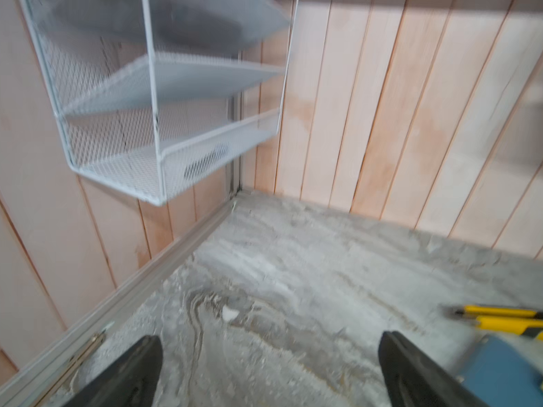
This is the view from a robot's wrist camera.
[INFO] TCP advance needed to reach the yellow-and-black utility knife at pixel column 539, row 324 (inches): 4.9
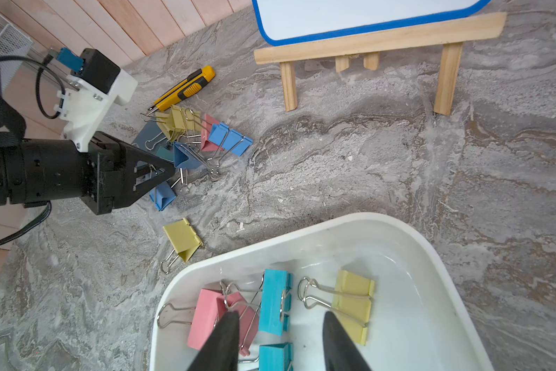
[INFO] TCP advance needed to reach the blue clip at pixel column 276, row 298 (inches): 3.6
